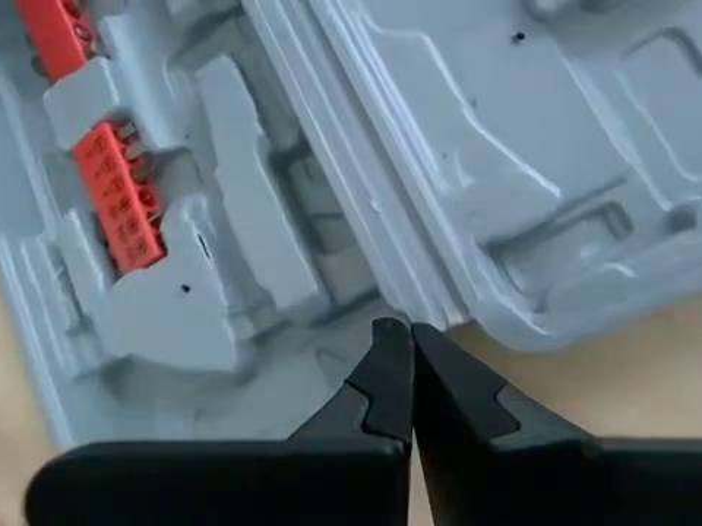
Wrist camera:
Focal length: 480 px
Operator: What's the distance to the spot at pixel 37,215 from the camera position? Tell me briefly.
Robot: Roughly 18.3 cm from the viewpoint.
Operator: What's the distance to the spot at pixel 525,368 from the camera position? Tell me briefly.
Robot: Roughly 12.7 cm from the viewpoint.
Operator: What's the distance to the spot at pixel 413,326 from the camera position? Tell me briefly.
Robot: Roughly 10.0 cm from the viewpoint.
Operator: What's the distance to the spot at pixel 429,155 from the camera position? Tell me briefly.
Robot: Roughly 12.6 cm from the viewpoint.
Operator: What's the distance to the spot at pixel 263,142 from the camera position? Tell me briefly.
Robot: Roughly 14.6 cm from the viewpoint.
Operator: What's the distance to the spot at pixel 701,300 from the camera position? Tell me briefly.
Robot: Roughly 11.4 cm from the viewpoint.
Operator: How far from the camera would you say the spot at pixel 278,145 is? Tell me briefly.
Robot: Roughly 14.8 cm.
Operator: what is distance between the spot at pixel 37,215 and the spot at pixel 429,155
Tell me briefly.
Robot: Roughly 15.1 cm.
